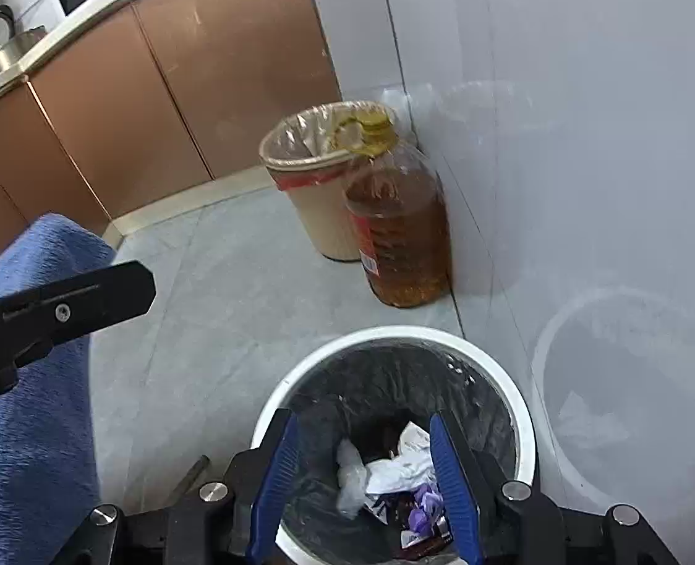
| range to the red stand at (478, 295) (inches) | no red stand visible |
